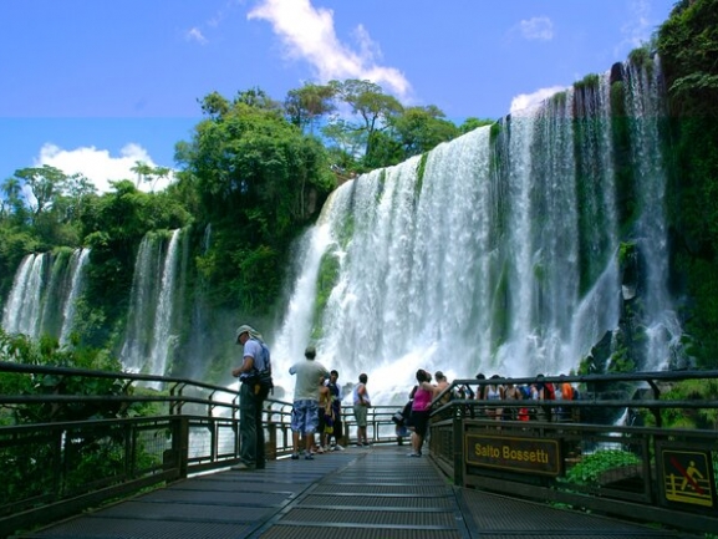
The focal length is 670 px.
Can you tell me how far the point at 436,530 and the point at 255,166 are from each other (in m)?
34.4

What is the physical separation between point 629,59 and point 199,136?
90.8 ft

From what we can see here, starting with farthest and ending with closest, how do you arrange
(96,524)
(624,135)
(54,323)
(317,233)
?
1. (54,323)
2. (317,233)
3. (624,135)
4. (96,524)

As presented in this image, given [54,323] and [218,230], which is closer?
[218,230]

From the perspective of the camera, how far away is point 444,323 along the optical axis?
84.3 feet

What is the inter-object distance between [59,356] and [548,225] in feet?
65.0

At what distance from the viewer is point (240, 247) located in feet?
127

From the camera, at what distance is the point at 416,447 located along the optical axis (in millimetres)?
11272

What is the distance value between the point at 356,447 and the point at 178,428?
375 inches

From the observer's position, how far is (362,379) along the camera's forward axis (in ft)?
45.2

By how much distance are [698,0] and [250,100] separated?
48.3 meters

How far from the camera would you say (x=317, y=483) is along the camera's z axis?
21.4 ft

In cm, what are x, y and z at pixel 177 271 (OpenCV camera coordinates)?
(-1160, 16, 4296)

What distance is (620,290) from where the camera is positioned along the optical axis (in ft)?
67.7

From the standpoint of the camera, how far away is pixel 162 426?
21.6 ft

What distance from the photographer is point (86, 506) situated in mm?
4862

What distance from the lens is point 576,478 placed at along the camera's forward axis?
16.7 ft

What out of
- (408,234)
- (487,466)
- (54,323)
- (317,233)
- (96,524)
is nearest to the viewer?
(96,524)

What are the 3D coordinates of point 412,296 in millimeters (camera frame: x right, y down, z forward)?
(2186, 1118, 27562)

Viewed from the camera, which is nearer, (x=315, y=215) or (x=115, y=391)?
(x=115, y=391)

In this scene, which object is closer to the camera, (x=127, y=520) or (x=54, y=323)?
(x=127, y=520)

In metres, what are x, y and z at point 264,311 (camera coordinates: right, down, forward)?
(-5.19, 2.32, 36.90)

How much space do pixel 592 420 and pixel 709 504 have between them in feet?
7.72
